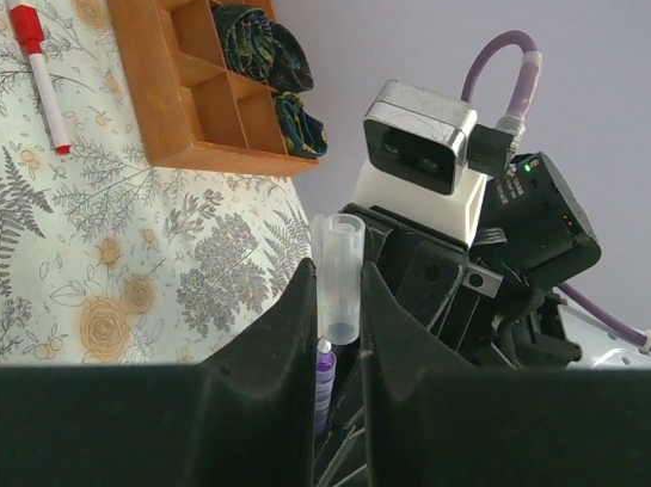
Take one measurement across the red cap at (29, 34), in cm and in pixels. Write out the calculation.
Actual size ≈ 3.5 cm
Endpoints: (19, 2), (36, 53)
Size in the image = √((36 − 19)² + (53 − 2)²) = 54 px
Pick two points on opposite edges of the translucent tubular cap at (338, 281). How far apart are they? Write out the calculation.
Actual size ≈ 3.6 cm
Endpoints: (338, 214), (338, 344)
Size in the image = 344 − 214 = 130 px
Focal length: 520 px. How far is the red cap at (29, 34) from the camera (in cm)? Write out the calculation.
Distance from the camera = focal length × actual size ÷ size in the image = 520 × 3.5 ÷ 54 = 33.7 cm
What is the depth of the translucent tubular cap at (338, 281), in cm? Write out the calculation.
Distance from the camera = focal length × actual size ÷ size in the image = 520 × 3.6 ÷ 130 = 14.4 cm
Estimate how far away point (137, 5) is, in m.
0.435
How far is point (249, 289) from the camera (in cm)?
51.6
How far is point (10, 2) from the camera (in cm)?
35.3
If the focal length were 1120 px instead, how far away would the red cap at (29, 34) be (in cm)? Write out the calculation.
Distance from the camera = focal length × actual size ÷ size in the image = 1120 × 3.5 ÷ 54 = 72.6 cm
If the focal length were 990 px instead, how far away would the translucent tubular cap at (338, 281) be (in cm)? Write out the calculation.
Distance from the camera = focal length × actual size ÷ size in the image = 990 × 3.6 ÷ 130 = 27.4 cm
